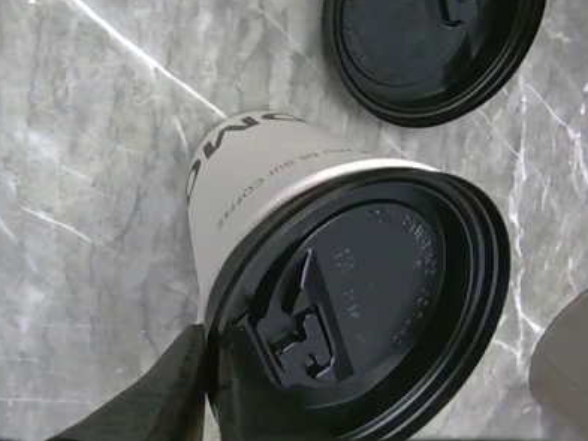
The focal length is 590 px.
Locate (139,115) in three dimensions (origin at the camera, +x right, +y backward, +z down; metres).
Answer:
(-0.062, -0.233, -0.042)

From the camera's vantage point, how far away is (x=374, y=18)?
252 mm

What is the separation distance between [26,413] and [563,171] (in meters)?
0.30

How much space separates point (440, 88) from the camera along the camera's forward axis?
10.69 inches

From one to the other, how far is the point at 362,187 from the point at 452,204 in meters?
0.03

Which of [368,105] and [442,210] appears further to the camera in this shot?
[368,105]

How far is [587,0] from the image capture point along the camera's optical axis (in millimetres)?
289

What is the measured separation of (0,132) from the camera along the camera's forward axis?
0.22m

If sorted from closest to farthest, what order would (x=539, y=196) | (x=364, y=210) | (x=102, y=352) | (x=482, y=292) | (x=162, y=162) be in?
(x=364, y=210), (x=482, y=292), (x=162, y=162), (x=102, y=352), (x=539, y=196)

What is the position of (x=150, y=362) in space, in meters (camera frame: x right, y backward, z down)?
(-0.070, -0.277, 0.069)

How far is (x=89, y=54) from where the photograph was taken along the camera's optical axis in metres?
0.22

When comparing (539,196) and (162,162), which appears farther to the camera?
(539,196)

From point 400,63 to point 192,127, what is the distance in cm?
9.4

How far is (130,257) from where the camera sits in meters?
0.25

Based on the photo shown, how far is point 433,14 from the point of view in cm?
25.9

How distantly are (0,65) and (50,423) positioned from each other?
16.8cm

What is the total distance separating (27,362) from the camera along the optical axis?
254 mm

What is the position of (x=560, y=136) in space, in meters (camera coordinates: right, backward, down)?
(0.133, -0.314, -0.041)

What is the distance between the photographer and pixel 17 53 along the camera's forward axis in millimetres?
209

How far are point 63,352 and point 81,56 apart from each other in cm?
13.2

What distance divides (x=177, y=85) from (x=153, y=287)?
0.297 ft

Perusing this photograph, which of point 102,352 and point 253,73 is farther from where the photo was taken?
point 102,352

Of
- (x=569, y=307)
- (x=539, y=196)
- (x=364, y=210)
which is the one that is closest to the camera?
(x=364, y=210)
